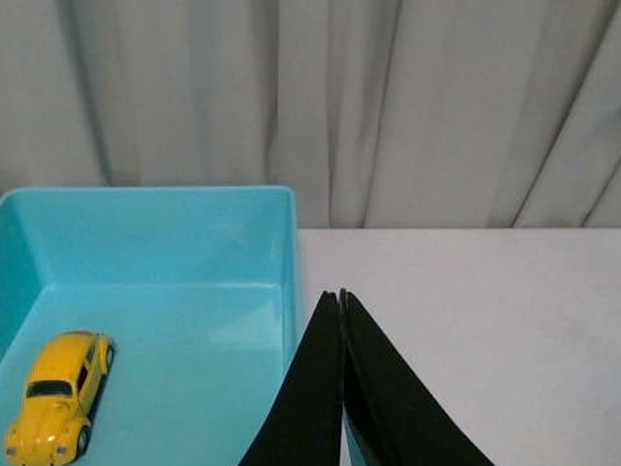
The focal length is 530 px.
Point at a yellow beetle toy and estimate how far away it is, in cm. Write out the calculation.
Pixel: (59, 399)
Opposite edges: (25, 390), (92, 409)
Size in the image = √((92 - 25)² + (409 - 390)²) = 70 px
True size ≈ 4.5 cm
Depth = focal length × true size / size in the image = 530 × 4.5 / 70 = 34.1 cm
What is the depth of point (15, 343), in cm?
42.0
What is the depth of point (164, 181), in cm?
51.9
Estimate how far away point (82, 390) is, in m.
0.349
